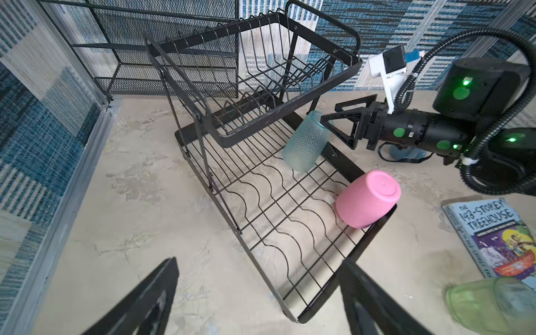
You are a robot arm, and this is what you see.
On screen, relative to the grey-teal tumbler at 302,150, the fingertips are lower.
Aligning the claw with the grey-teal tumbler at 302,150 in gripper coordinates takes 0.096 m right and 0.078 m down.
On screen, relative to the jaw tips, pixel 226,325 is lower.
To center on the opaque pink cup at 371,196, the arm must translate right.
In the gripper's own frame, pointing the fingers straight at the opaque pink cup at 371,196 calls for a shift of 0.189 m right and 0.101 m down.
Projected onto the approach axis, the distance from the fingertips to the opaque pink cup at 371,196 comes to 0.194 m.
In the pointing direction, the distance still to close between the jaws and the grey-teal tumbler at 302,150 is 0.322 m.
